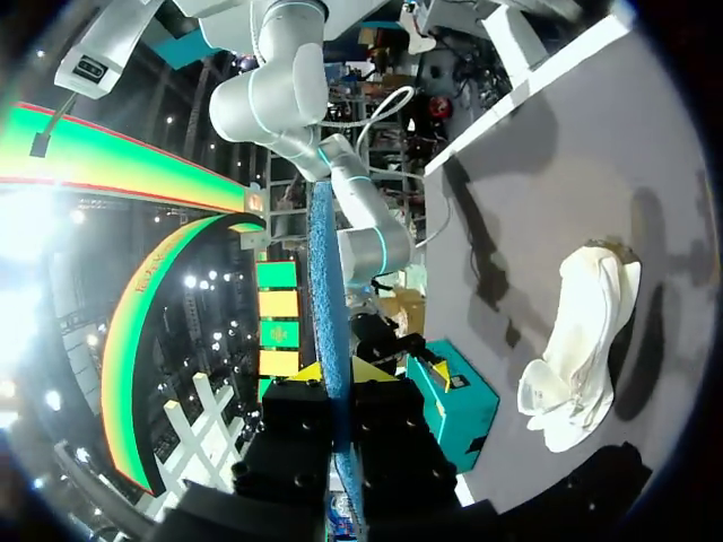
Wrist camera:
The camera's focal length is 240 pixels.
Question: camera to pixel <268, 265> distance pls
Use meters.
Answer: Close to 7.458 m.

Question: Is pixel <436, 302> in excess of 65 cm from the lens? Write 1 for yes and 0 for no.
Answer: 1

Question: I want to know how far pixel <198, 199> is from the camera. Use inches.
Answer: Approximately 180.6 in.

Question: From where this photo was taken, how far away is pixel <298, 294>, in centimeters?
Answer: Pixel <298, 294> sits about 753.7 cm away.

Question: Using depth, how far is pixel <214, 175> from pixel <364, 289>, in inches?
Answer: That's roughly 250.2 in.

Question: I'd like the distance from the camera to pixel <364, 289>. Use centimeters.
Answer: About 45.2 cm.

